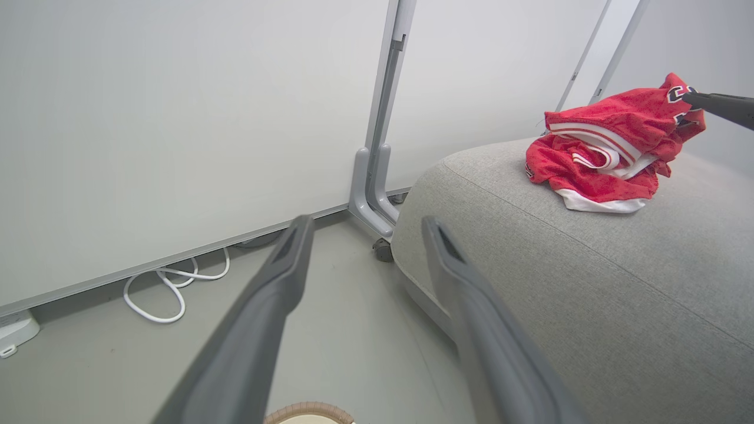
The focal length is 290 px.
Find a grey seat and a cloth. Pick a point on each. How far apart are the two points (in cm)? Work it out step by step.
Grey seat: at (624, 287), depth: about 29.9 cm
Cloth: at (611, 145), depth: about 36.4 cm
Offset in the image plane: about 17.0 cm
Depth offset = 36.4 - 29.9 = 6.5 cm
Straight-line distance = sqrt(offset in the image plane^2 + depth offset^2) = sqrt(17.0^2 + 6.5^2) = 18.2 cm
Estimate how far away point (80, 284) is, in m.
0.46
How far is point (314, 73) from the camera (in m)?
0.54
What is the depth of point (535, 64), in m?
1.02
